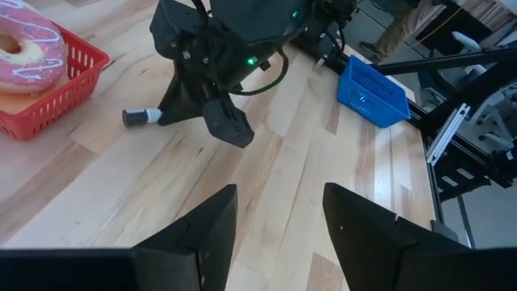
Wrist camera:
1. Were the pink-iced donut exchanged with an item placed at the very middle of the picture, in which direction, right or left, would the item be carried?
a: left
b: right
a
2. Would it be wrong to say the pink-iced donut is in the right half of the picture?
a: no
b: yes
b
